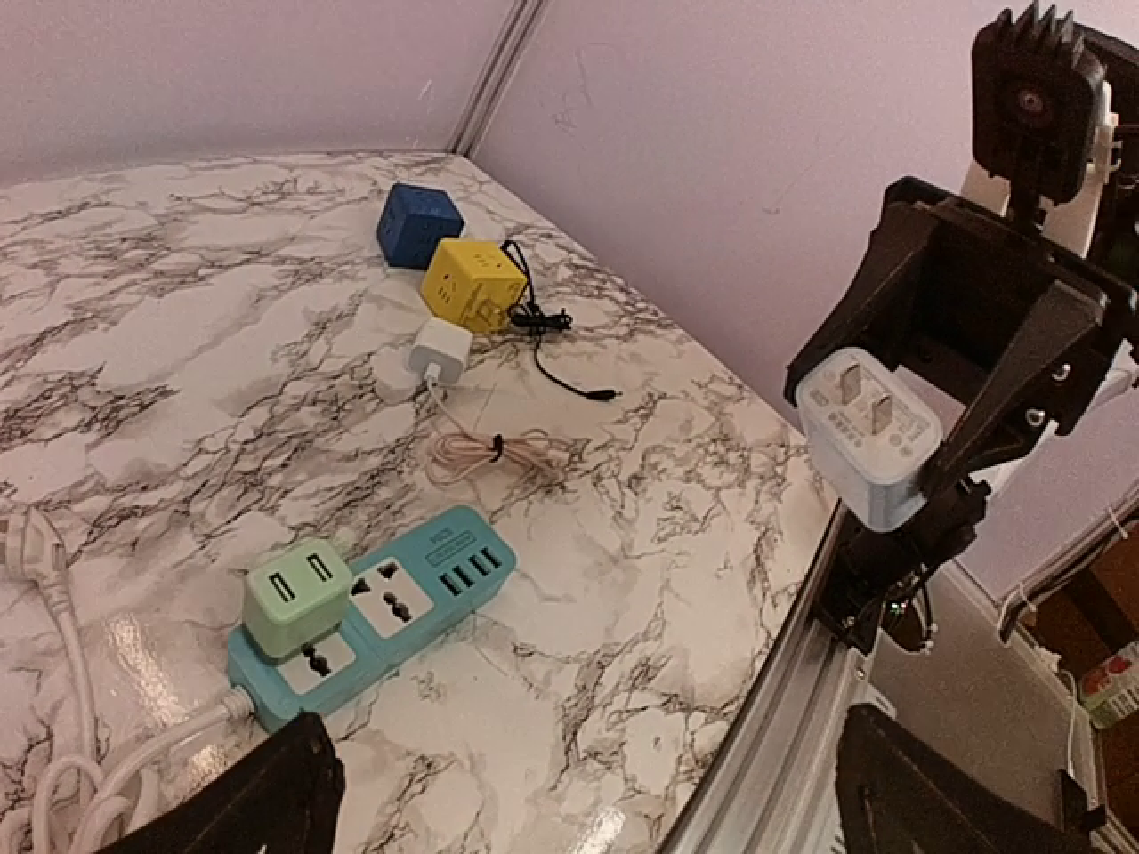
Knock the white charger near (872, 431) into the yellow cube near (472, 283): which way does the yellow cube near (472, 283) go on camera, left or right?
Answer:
Left
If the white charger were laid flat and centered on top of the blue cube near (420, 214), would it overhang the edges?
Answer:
No
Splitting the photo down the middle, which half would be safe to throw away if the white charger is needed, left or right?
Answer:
Left
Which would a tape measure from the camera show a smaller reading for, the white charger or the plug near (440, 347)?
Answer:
The white charger
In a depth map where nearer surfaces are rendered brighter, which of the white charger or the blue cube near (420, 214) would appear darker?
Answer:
The blue cube
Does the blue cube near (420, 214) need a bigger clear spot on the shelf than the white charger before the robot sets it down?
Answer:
Yes
